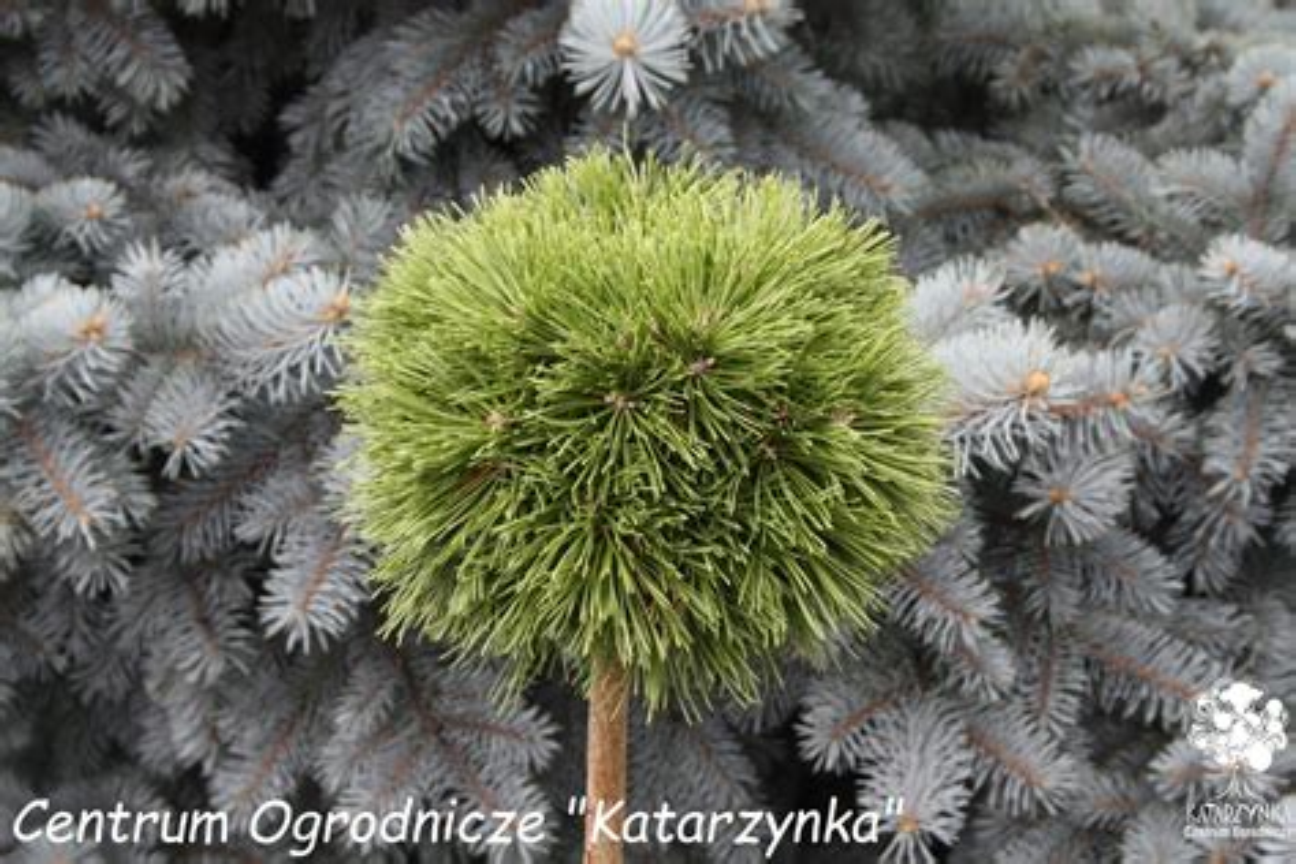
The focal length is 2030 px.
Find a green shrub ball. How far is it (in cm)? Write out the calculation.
Position in the image: (643, 427)
Opposite edges: (354, 427), (939, 427)
Span in pixels = 939 − 354 = 585 px
Actual span ≈ 31.0 cm
Distance = focal length × actual span / span in pixels = 2030 × 31.0 / 585 = 107.6 cm
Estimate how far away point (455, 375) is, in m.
1.077
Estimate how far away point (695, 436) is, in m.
1.048
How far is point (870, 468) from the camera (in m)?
1.095
